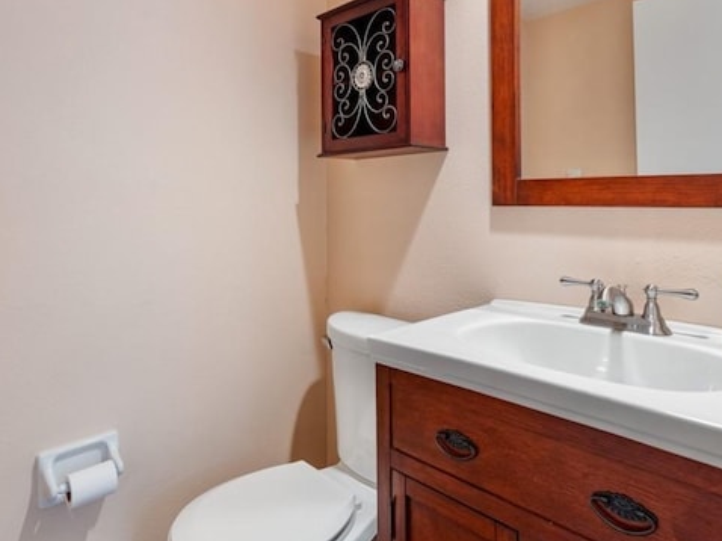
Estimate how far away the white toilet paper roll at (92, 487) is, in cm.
119.1
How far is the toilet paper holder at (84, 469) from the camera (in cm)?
123.3
